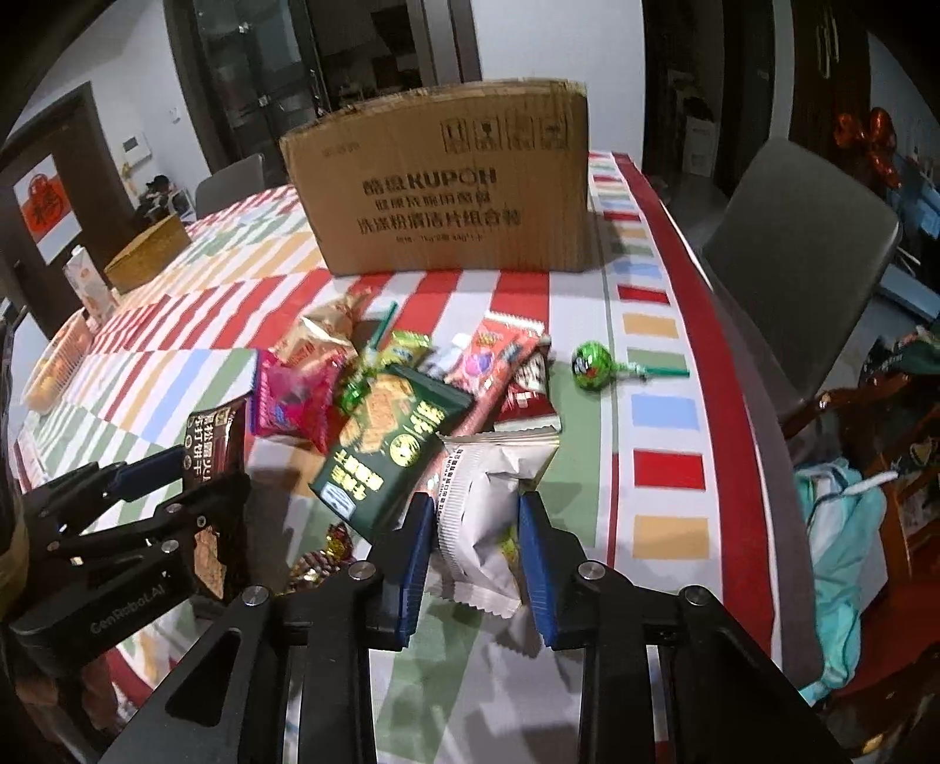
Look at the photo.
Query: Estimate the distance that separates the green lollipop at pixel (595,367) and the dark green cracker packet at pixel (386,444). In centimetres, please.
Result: 11.5 centimetres or so.
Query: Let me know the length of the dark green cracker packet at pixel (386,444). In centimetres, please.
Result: That's around 8.1 centimetres.
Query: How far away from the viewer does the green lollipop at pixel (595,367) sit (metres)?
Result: Roughly 0.187 metres from the viewpoint.
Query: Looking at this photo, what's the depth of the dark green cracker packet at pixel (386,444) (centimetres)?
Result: Estimated at 16.7 centimetres.
